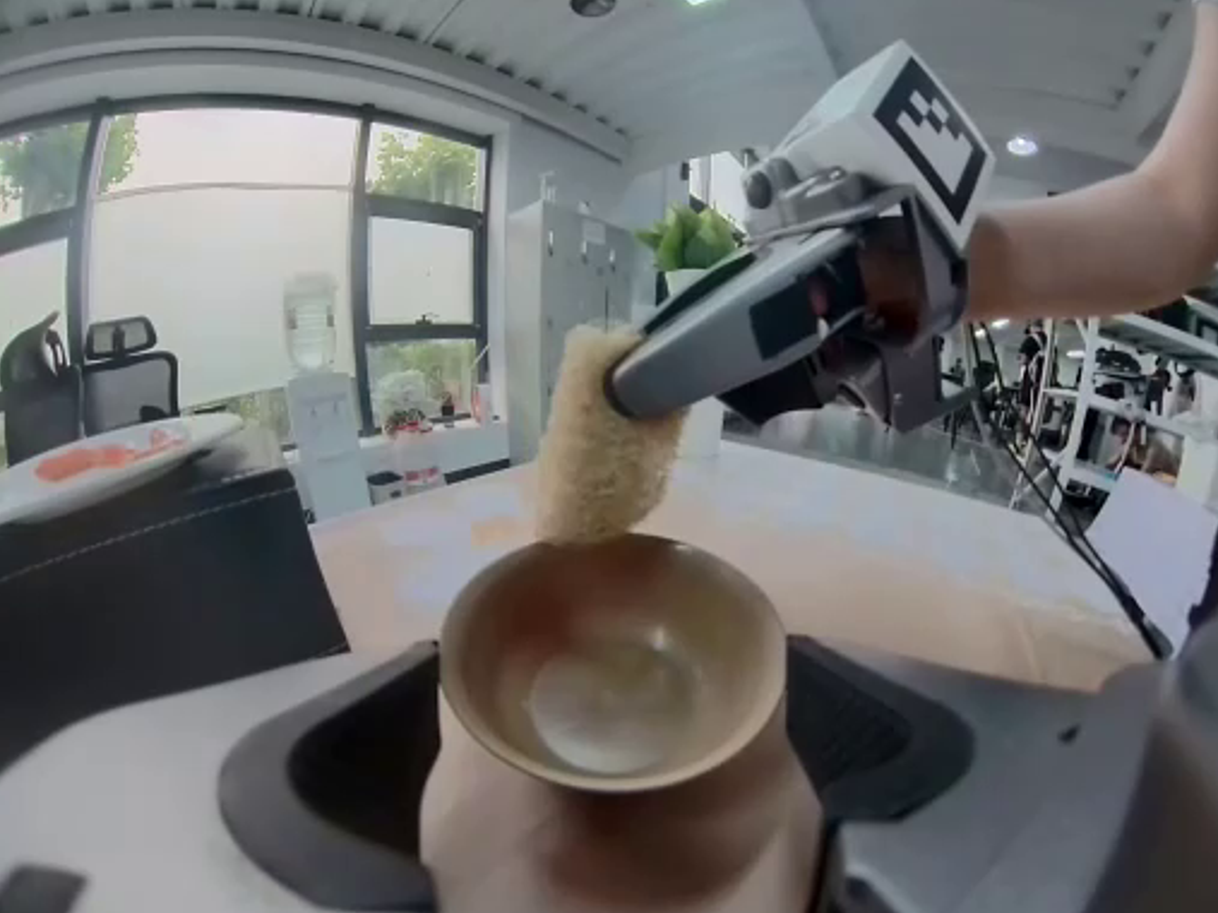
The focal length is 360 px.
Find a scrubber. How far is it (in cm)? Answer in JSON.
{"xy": [601, 450], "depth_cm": 13.9}
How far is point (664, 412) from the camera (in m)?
0.13
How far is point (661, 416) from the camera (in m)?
0.14
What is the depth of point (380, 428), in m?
2.16
